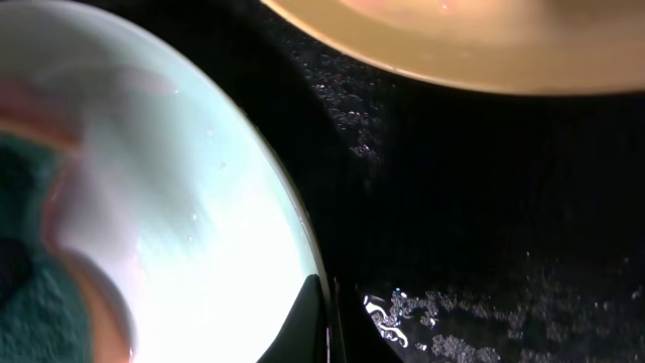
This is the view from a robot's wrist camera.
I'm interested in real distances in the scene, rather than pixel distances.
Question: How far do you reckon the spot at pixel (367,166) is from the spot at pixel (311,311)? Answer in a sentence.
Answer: The actual distance between the spot at pixel (367,166) and the spot at pixel (311,311) is close to 4.4 cm.

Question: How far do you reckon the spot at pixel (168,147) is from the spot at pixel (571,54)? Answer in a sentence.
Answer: The actual distance between the spot at pixel (168,147) and the spot at pixel (571,54) is close to 11.3 cm.

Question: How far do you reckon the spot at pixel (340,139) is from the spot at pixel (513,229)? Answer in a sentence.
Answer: The actual distance between the spot at pixel (340,139) and the spot at pixel (513,229) is close to 5.4 cm.

